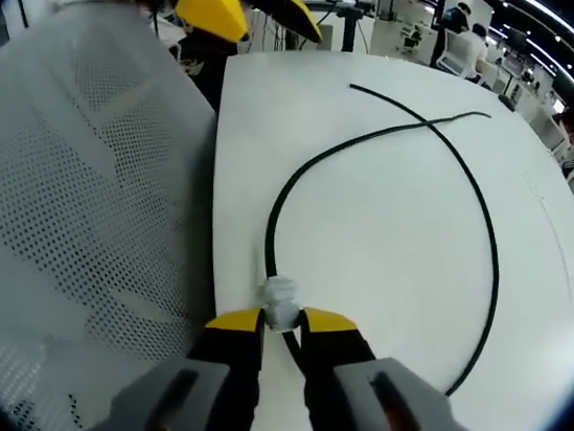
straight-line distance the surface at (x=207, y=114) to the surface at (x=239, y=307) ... 25.2cm
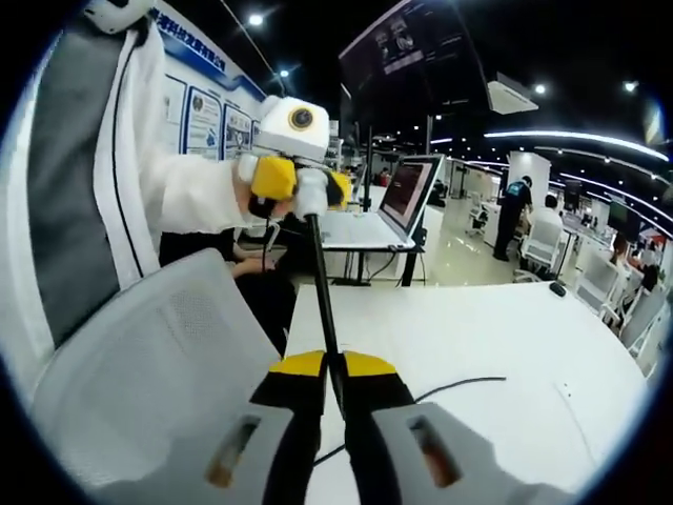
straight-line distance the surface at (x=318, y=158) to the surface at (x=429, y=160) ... 43.3cm
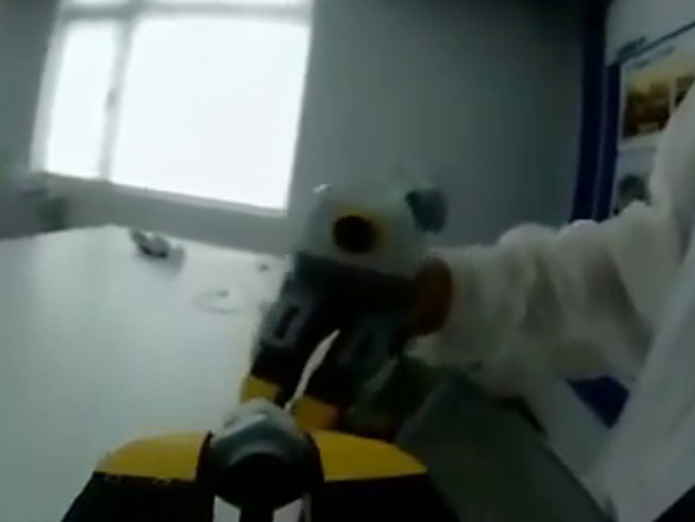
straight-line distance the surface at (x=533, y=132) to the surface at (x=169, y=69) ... 210.8cm
